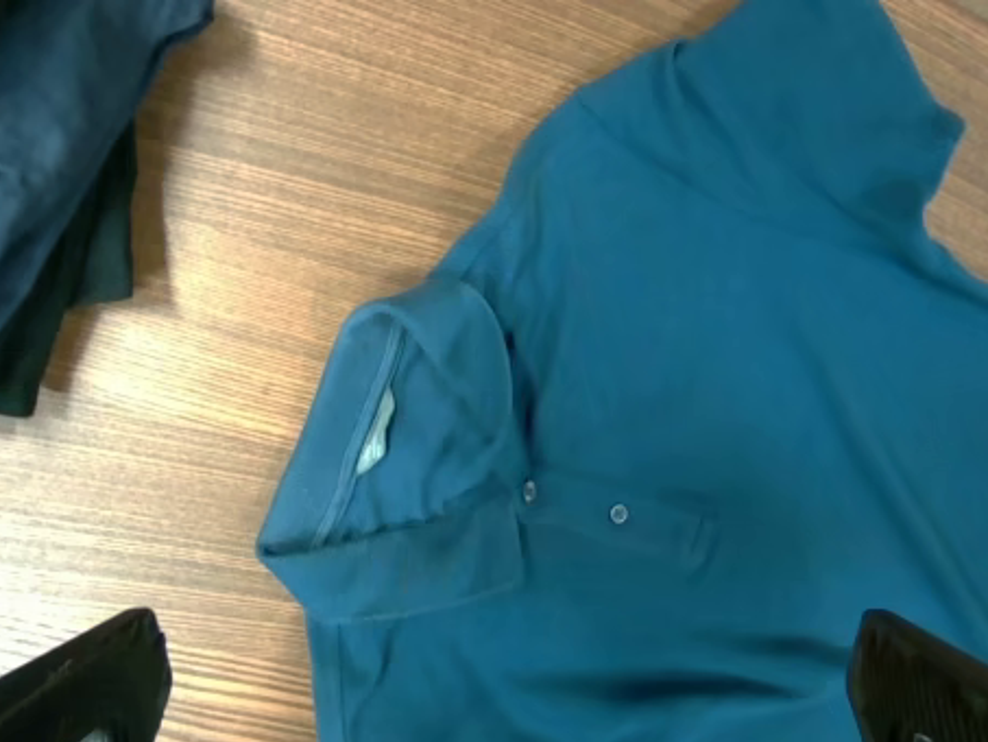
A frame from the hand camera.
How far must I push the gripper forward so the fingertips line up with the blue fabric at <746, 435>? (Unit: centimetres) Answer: 32.0 cm
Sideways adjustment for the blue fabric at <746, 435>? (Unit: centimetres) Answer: 14.7 cm right
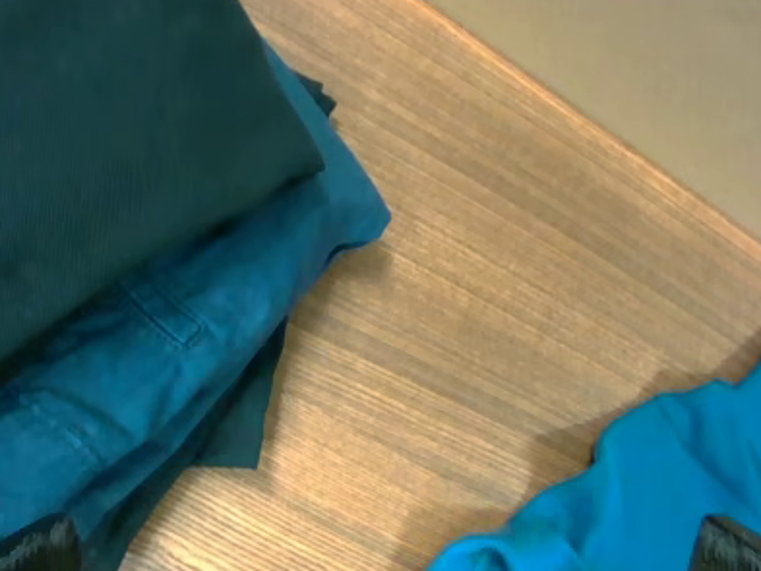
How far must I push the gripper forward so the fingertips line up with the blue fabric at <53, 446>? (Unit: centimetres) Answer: 10.1 cm
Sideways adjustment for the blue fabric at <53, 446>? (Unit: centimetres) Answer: 11.4 cm left
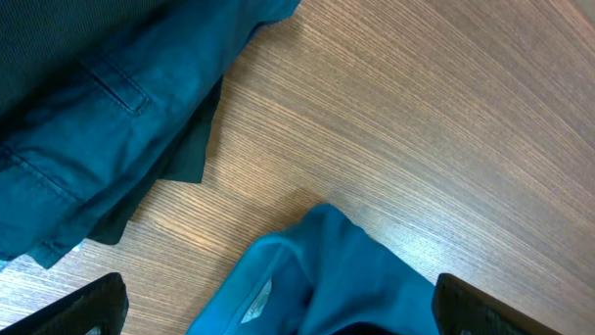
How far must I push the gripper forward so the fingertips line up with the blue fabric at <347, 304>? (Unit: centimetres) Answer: 11.5 cm
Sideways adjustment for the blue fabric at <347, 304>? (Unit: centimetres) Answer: 5.4 cm right
